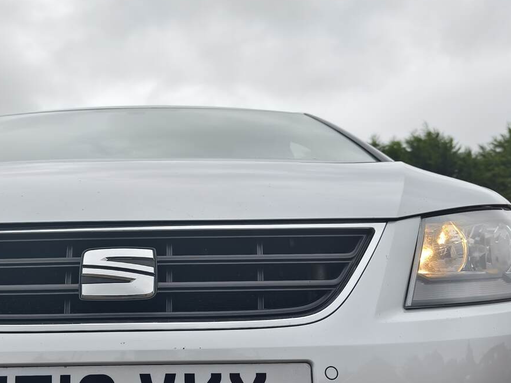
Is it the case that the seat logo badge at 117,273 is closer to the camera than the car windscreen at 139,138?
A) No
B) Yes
B

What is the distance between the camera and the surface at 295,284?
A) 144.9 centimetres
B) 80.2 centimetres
A

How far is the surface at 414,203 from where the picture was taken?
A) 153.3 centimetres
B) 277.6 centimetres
A

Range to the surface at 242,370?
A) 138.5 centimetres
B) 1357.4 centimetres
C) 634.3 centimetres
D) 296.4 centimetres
A

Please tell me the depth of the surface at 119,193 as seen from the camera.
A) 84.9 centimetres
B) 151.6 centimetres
B

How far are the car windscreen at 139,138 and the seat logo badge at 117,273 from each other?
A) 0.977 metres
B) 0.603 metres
A

